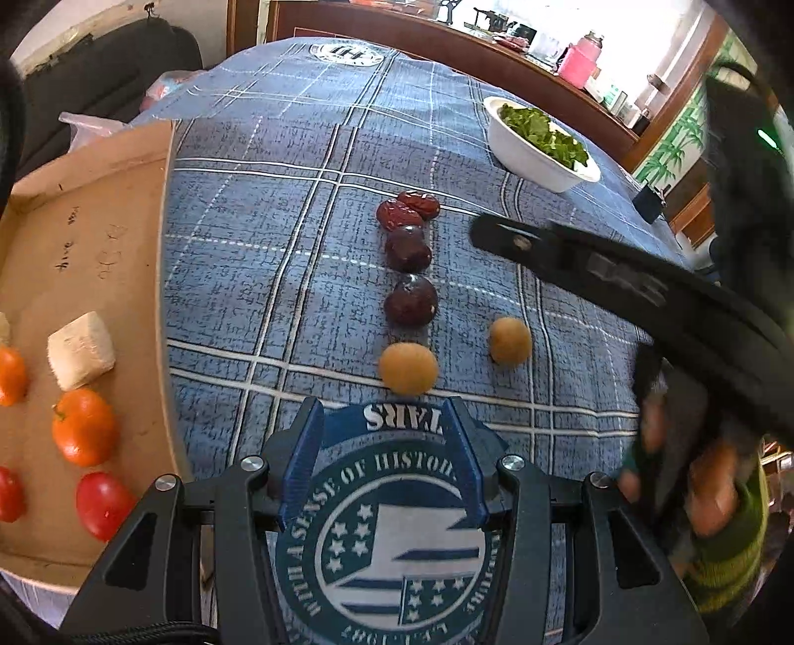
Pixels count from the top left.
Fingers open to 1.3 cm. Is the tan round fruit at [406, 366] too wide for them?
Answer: yes
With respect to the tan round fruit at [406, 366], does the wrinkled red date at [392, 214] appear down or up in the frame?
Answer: up
